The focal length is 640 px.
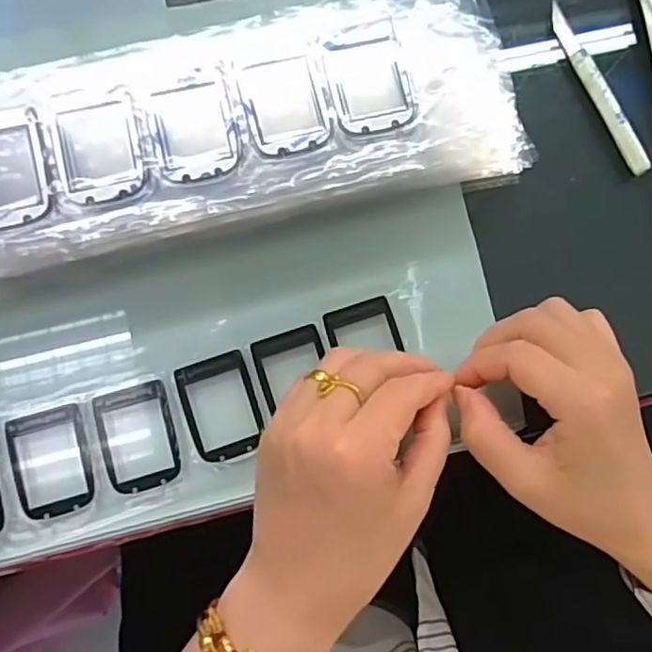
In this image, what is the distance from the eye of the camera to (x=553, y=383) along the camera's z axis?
0.884ft

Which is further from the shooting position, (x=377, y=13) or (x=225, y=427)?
(x=225, y=427)

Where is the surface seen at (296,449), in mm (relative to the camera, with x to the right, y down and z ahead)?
(-10, 49, 259)

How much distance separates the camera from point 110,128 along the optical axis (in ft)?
0.961

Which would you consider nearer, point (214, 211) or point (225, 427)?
point (214, 211)

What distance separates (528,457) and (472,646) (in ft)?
0.729

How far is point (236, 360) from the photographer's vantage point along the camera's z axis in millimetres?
339

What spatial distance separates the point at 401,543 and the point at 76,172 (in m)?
0.214

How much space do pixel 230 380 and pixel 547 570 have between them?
11.13 inches

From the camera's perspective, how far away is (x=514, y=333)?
298mm

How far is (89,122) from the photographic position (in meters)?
0.293

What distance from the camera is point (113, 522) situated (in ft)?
1.089

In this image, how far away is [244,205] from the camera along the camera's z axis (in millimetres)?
293

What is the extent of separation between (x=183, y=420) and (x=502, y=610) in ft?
0.884

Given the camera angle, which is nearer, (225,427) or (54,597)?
(225,427)

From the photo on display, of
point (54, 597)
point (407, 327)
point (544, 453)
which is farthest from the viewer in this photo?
point (54, 597)

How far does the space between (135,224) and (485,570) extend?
33.4 cm

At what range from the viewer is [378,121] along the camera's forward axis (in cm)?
28.5

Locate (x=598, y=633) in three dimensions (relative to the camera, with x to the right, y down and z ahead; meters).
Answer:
(0.198, 0.221, 0.444)

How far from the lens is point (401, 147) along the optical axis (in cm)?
28.6

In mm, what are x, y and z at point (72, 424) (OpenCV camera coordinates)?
(-123, 48, 339)

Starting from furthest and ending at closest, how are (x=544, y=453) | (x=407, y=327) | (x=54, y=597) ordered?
(x=54, y=597), (x=407, y=327), (x=544, y=453)

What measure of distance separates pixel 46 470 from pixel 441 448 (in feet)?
0.637
